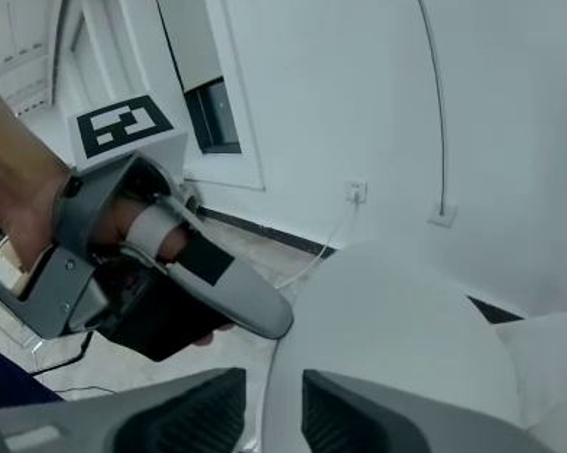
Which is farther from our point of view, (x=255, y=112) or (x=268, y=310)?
(x=255, y=112)

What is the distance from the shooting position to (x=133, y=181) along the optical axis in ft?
0.348

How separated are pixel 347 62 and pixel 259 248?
3.526 feet

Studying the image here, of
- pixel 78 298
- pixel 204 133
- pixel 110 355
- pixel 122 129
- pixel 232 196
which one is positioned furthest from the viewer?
pixel 204 133

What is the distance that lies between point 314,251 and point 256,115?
779 millimetres

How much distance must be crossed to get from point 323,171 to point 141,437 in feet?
3.326

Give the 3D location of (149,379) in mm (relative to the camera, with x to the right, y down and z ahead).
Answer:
(-592, 658, 717)

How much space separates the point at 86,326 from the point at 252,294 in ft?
0.332

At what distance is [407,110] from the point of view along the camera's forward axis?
2.120 feet

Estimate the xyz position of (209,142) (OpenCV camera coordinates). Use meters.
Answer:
(-0.666, -0.776, 1.901)

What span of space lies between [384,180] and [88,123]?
0.890 m

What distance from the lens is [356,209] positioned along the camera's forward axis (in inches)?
38.12

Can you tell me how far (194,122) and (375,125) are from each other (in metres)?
1.560

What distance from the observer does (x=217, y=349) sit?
823 millimetres

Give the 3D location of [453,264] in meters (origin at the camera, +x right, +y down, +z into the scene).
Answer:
(0.712, 0.135, 0.777)

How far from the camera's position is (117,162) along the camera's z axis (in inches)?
3.74

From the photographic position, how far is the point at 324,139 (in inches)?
35.18

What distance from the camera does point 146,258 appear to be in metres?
0.103

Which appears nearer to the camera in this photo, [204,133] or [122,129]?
[122,129]

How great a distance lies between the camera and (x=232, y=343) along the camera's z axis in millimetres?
840

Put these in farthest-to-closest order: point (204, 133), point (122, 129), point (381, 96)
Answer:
point (204, 133), point (381, 96), point (122, 129)

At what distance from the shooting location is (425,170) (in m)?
0.701

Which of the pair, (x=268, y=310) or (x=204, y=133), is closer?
(x=268, y=310)
